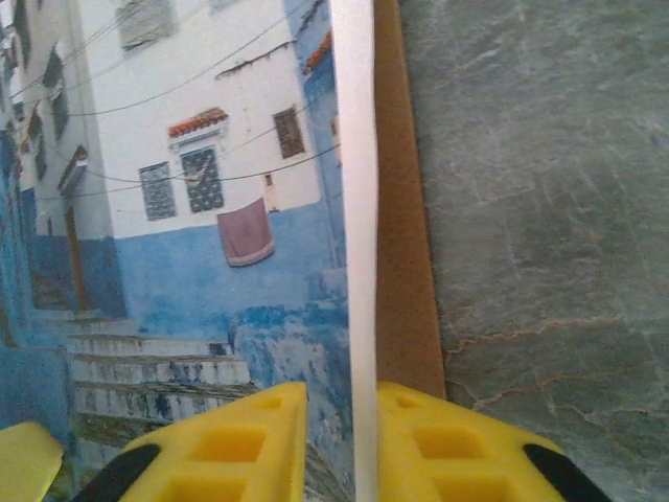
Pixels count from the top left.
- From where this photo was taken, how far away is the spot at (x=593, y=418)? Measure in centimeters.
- 9.3 centimeters
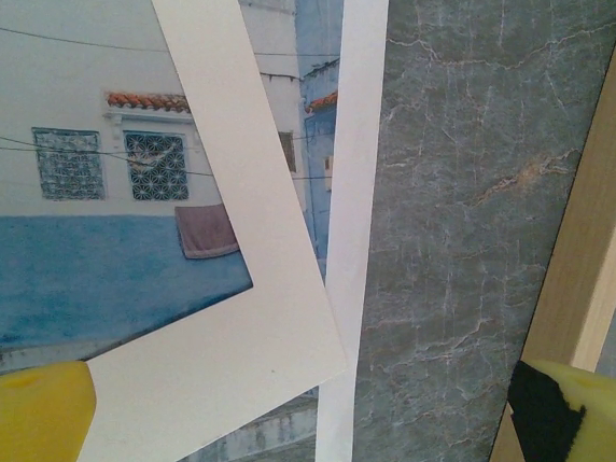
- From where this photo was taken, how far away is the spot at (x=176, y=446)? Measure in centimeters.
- 15.0 centimeters
